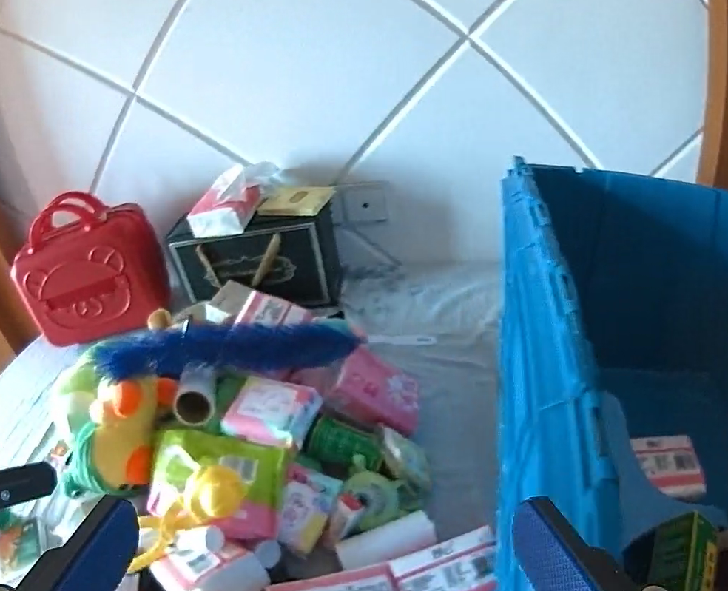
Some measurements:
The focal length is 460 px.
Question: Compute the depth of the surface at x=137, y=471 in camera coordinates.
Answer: 0.452 metres

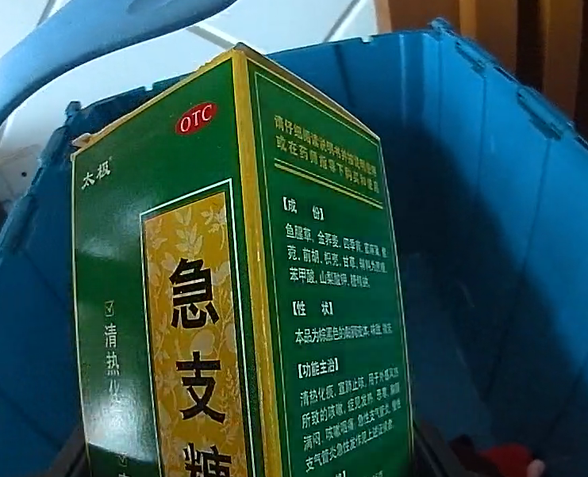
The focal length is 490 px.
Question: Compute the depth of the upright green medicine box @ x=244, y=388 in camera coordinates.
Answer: 0.071 metres

